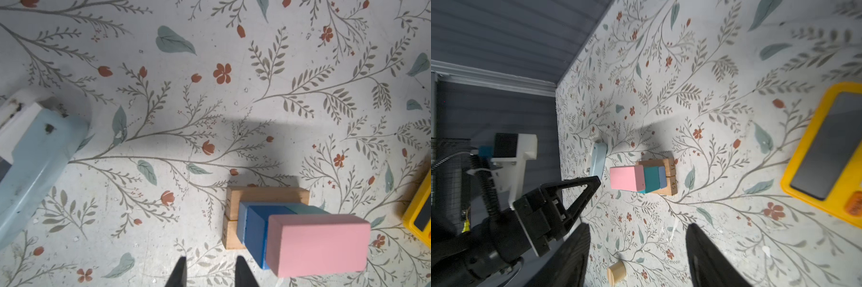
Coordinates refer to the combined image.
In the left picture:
- side offset the pale blue-and-white stapler at pixel (17,177): left by 11.7 cm
- the pale blue-and-white stapler at pixel (17,177) distance along gripper axis: 4.0 cm
